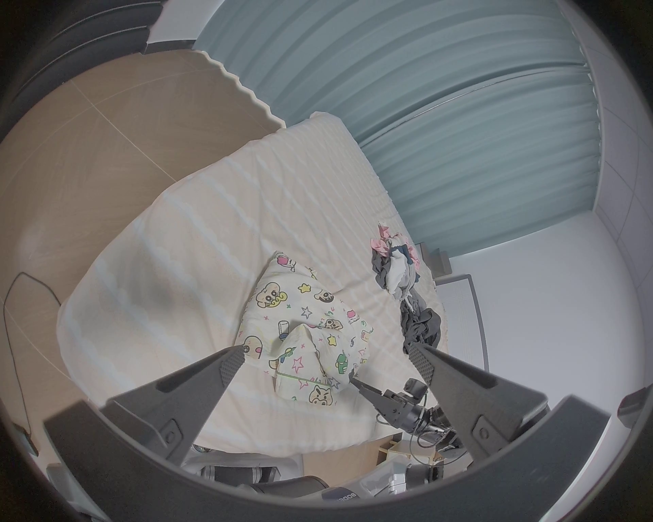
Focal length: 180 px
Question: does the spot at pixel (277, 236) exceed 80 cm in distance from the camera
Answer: nope

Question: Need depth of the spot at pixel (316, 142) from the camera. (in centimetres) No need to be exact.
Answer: ~62 cm

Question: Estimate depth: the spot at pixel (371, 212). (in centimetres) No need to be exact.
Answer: ~83 cm

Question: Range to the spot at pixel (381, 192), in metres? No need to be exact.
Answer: ~1.13 m

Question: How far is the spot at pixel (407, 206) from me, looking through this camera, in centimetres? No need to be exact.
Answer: ~157 cm

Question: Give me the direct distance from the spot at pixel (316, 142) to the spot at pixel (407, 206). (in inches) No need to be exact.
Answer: ~50 in

